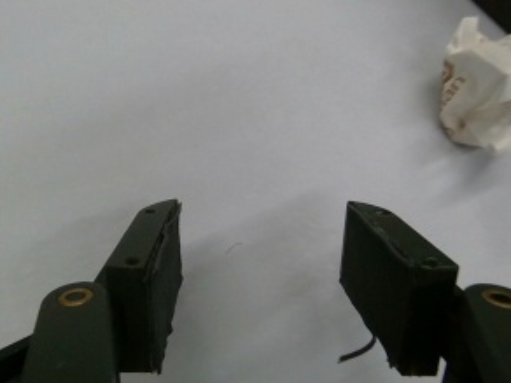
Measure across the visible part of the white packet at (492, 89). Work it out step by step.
Real size ≈ 3.5 cm
Edges: (484, 148), (500, 39)
Size in the image = √((500 − 484)² + (148 − 39)²) = 110 px
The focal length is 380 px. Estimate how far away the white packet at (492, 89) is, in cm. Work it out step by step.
Distance = focal length × real size ÷ size in the image = 380 × 3.5 ÷ 110 = 12.1 cm
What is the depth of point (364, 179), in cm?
13.3
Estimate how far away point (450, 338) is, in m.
0.068
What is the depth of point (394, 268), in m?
0.074
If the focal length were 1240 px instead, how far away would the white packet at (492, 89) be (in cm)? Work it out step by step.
Distance = focal length × real size ÷ size in the image = 1240 × 3.5 ÷ 110 = 39.5 cm
